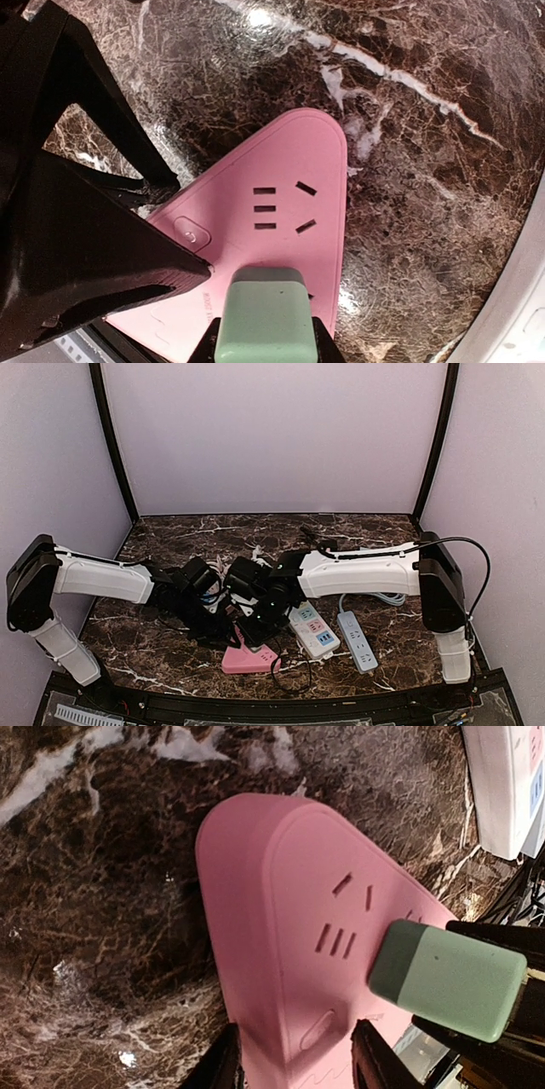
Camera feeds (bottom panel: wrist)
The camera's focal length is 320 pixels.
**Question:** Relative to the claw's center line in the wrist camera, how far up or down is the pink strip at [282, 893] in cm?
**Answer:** 5.5 cm up

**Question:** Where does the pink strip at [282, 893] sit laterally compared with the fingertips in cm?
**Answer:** 0.4 cm left

